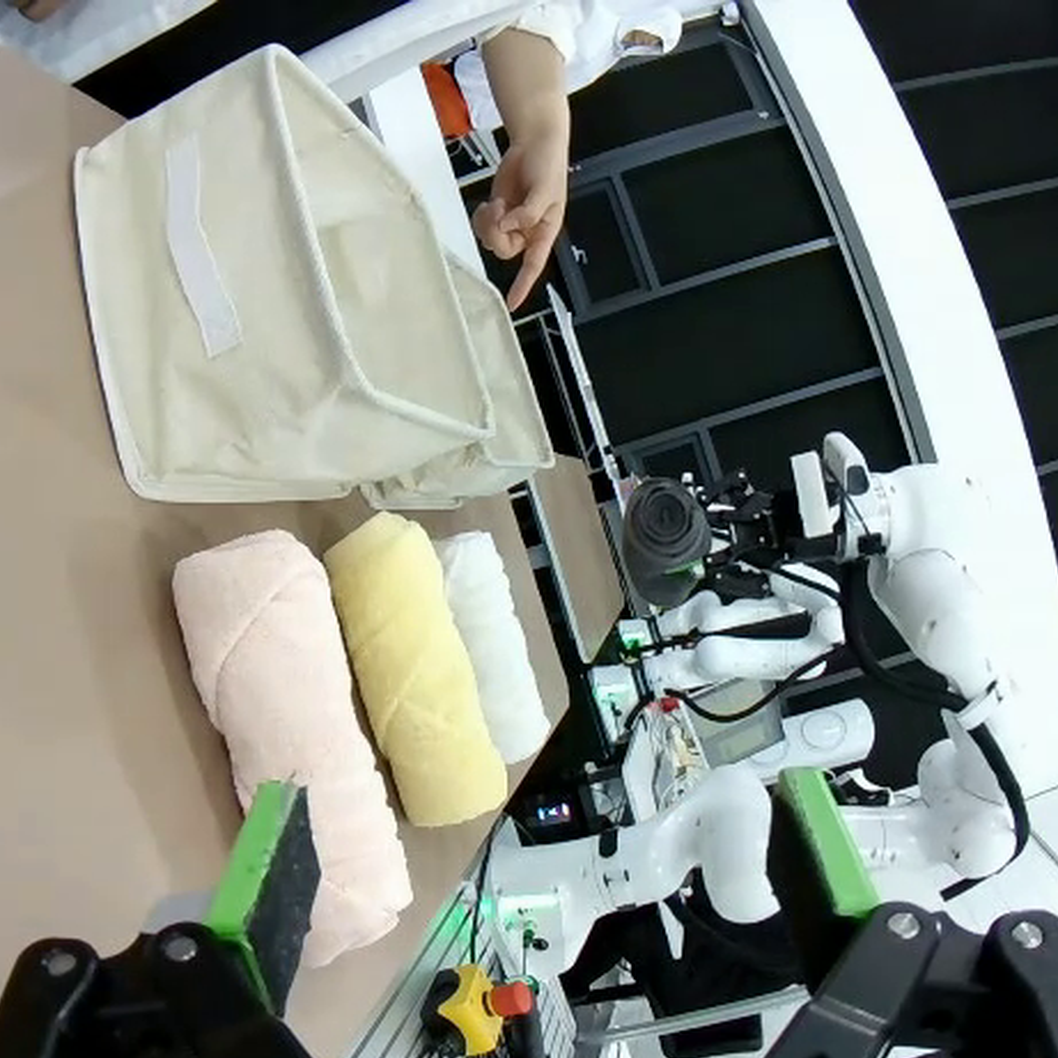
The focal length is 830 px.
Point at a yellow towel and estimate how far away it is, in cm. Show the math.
Position in the image: (407, 652)
Edges: (366, 523), (462, 820)
Size in the image = √((462 − 366)² + (820 − 523)²) = 312 px
Actual size ≈ 21.6 cm
Distance = focal length × actual size ÷ size in the image = 830 × 21.6 ÷ 312 = 57.5 cm
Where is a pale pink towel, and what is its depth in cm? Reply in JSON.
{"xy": [253, 607], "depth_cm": 37.4}
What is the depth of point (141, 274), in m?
0.380
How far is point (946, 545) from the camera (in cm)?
77.8
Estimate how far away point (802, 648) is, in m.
2.044
